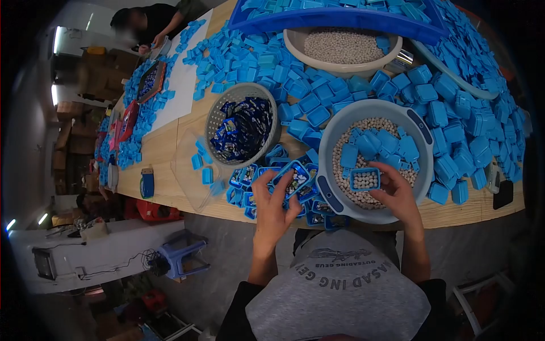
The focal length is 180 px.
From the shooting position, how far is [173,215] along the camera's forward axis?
5.673ft

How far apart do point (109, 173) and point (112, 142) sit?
1.281 feet

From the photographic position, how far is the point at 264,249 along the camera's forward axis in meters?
0.31

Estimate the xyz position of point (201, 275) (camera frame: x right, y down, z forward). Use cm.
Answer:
(-85.3, 119.6, 175.5)

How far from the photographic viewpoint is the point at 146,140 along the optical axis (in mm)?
929

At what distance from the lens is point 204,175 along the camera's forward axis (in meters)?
0.60

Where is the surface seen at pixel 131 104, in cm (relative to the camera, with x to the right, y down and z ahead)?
(-123.2, -63.5, 106.4)

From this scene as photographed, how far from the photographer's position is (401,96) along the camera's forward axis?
32.4 centimetres

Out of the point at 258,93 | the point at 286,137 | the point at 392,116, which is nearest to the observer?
the point at 392,116

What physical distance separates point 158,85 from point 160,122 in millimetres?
285

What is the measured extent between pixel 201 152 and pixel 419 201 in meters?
0.68

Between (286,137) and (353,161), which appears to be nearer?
(353,161)

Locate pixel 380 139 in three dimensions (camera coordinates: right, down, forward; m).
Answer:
(0.245, -0.085, 0.333)

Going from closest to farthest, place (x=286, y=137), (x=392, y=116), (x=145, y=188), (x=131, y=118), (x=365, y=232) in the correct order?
(x=392, y=116) < (x=365, y=232) < (x=286, y=137) < (x=145, y=188) < (x=131, y=118)

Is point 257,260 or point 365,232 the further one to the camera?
point 365,232

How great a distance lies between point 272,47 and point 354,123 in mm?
350

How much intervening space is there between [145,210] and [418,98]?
2081 millimetres

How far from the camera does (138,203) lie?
1477 mm

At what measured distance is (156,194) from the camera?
84.7 cm

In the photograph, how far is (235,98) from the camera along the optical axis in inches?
18.94

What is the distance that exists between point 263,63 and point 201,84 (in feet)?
1.15

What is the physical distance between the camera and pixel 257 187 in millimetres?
272

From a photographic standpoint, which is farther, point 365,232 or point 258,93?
point 258,93
